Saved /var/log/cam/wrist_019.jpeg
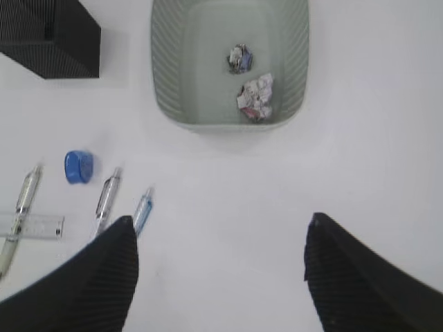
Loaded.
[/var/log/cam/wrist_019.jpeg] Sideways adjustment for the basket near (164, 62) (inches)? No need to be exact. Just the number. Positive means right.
-2

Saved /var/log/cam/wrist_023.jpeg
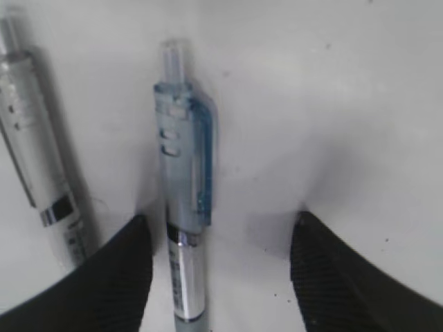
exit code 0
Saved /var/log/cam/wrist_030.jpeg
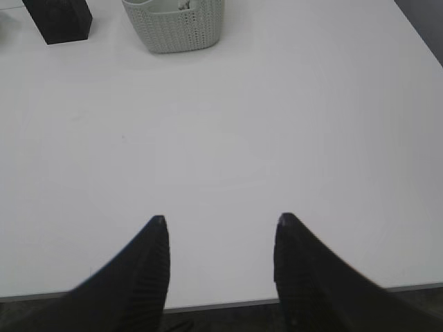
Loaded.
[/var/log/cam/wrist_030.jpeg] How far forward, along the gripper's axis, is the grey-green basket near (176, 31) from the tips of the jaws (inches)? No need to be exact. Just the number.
17

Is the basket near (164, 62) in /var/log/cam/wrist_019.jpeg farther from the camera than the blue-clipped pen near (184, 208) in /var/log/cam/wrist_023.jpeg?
Yep

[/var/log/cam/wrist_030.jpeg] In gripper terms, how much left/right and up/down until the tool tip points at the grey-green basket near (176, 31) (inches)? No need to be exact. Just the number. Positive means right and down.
[-2, -1]

